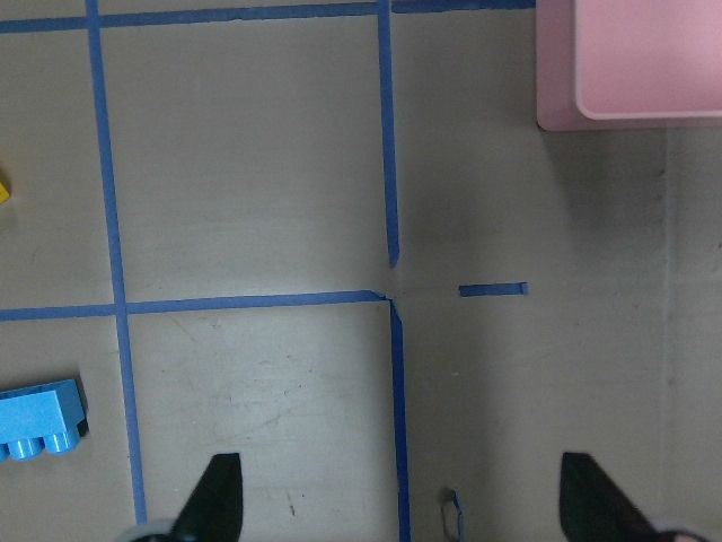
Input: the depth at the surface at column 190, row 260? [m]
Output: 0.453
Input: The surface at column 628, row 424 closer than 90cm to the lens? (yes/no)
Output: yes
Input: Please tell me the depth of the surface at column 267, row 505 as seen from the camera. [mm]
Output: 477
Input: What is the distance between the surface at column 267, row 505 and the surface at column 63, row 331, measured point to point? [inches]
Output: 9.4
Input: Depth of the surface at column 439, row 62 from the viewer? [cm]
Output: 43.7
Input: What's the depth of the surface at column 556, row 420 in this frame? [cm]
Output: 47.1
